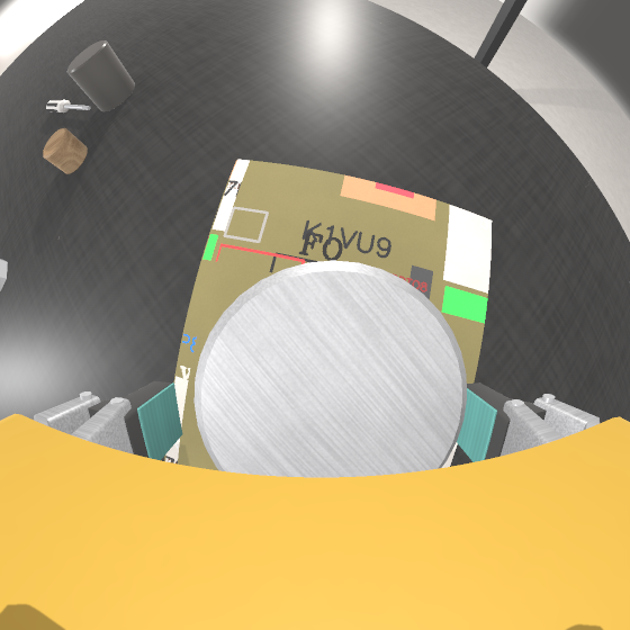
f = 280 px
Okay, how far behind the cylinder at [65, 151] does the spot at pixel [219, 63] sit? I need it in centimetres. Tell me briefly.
Just about 2.7 centimeters.
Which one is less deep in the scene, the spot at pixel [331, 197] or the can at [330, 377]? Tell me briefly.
Looks like the can at [330, 377].
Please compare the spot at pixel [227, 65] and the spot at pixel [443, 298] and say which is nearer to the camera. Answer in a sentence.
The spot at pixel [443, 298] is nearer.
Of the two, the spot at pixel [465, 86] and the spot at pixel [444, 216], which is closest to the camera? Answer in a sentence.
The spot at pixel [444, 216] is closest.
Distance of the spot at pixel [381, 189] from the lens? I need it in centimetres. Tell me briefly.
Somewhere near 11.6 centimeters.
